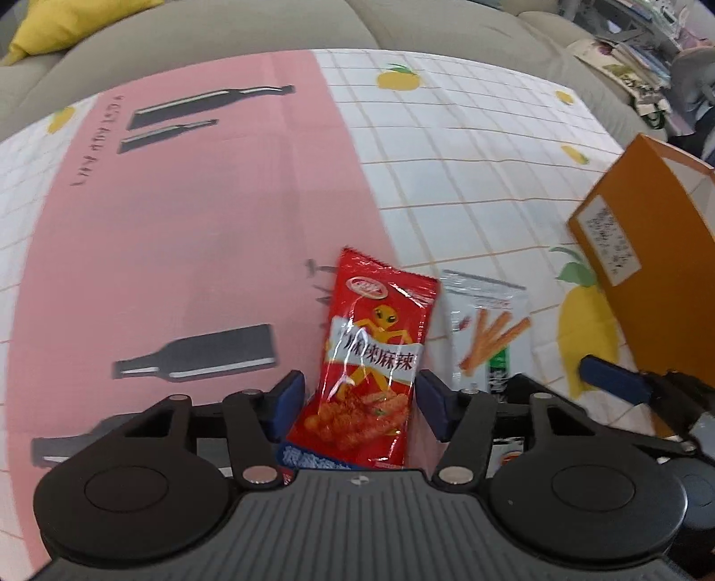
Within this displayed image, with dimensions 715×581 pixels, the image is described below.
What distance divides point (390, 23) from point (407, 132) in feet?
1.286

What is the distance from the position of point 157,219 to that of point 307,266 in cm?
11.8

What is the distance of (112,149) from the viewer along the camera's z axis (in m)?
0.228

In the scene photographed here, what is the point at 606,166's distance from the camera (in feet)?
1.080

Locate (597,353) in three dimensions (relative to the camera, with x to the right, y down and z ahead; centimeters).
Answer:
(17.7, 4.0, 20.0)

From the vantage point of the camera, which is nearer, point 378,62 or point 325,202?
point 325,202

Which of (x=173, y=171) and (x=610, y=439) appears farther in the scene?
(x=173, y=171)

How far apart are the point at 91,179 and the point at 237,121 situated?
145mm

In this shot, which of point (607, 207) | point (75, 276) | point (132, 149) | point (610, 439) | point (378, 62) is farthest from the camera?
point (378, 62)

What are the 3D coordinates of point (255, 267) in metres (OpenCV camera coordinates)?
(-0.063, -0.019, 0.193)

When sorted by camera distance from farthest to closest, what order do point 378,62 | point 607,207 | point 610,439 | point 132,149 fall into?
point 378,62 > point 132,149 > point 607,207 > point 610,439

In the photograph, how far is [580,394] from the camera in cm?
18.4

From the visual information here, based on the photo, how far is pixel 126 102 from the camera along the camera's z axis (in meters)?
0.266

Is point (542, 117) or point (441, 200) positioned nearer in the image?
point (441, 200)

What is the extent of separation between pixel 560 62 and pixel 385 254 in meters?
0.740

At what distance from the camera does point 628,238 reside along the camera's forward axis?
0.191m

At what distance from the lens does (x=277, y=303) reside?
0.609 feet

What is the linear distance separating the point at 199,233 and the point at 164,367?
3.55 inches

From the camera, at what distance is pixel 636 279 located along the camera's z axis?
191 millimetres

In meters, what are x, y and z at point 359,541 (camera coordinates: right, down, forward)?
(0.000, 0.039, 0.044)

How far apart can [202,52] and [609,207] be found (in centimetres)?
51.4

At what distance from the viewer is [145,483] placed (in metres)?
0.049

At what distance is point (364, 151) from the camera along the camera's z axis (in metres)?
0.253
